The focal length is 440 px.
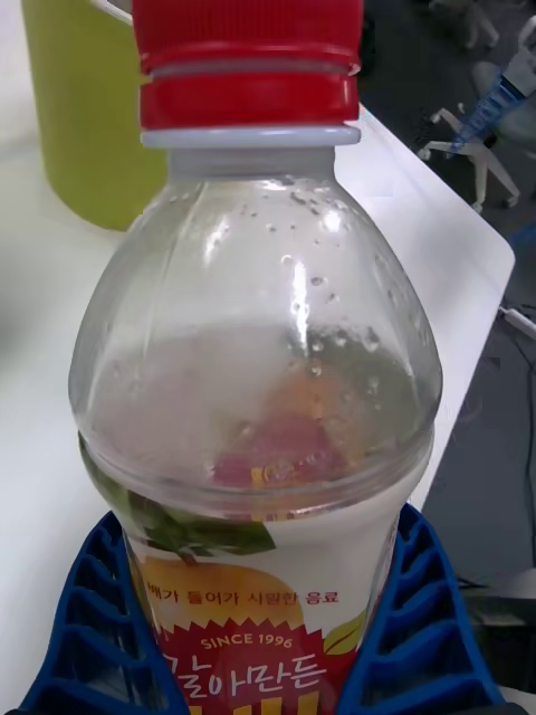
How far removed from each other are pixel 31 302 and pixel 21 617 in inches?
10.12

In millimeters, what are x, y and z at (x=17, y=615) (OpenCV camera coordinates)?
(-178, 182, 311)

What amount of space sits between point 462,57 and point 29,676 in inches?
136.99

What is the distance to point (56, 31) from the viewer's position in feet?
0.967

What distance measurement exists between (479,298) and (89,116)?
23.35 inches

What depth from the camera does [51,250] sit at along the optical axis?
1.405 ft

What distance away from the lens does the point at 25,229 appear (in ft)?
1.393

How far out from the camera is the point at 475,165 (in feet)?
7.271

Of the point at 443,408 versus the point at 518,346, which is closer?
the point at 443,408

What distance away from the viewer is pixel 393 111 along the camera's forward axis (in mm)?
2215

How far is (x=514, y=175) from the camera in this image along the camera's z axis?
2.499 meters

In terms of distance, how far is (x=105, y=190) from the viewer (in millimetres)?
406

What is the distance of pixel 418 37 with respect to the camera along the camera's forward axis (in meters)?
2.614

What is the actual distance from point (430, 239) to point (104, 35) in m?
0.554

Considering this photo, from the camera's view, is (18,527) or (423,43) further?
(423,43)

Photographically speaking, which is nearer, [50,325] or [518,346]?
[50,325]

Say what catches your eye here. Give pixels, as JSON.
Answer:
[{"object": "bottle", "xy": [262, 369]}]

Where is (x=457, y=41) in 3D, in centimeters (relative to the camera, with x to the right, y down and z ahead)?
(121.3, -202.1, 276.4)
